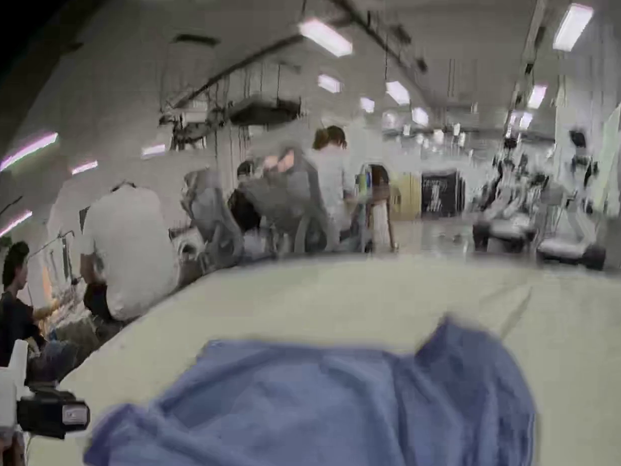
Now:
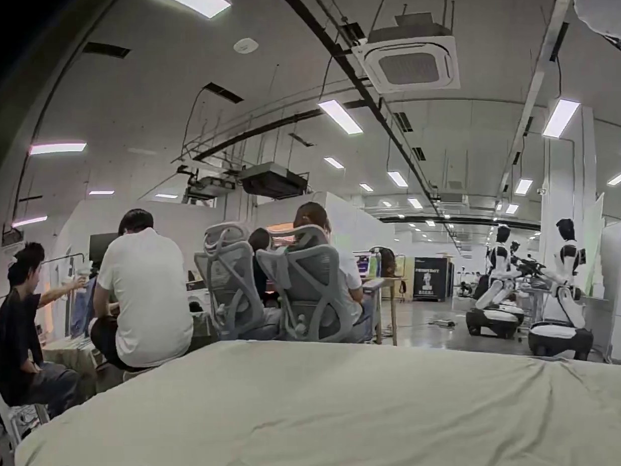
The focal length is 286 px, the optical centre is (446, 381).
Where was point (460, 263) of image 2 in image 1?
[473, 177]
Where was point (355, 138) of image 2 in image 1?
[345, 58]
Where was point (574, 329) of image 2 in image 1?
[584, 244]
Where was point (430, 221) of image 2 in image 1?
[439, 135]
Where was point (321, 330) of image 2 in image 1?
[307, 246]
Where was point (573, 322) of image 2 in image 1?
[584, 237]
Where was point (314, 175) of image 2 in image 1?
[307, 97]
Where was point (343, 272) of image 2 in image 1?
[324, 187]
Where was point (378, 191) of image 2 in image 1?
[379, 107]
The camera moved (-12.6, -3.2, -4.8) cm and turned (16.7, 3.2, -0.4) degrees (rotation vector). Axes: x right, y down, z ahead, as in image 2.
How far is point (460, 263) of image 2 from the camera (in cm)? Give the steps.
In image 1: (473, 177)
Lens distortion: too large to triangulate
Depth ~ 699.5 cm
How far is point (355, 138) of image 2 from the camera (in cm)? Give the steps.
In image 1: (345, 58)
Lens distortion: too large to triangulate
Depth ~ 489.9 cm
